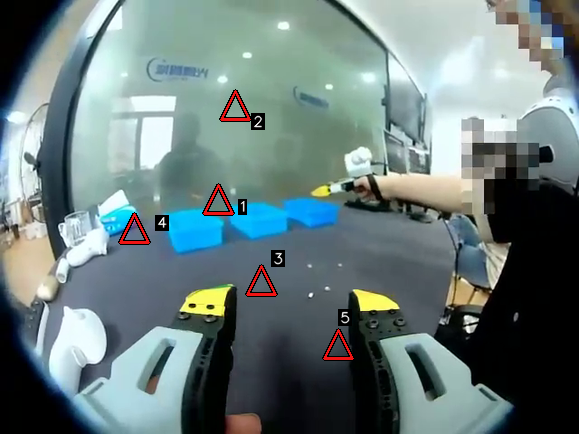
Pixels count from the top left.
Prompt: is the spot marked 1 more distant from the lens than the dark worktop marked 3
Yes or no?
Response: Yes.

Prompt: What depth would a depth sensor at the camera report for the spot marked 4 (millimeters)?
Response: 422

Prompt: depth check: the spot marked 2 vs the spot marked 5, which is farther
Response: spot marked 2

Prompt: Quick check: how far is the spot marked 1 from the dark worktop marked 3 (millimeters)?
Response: 475

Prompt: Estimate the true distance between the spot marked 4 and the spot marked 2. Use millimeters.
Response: 554

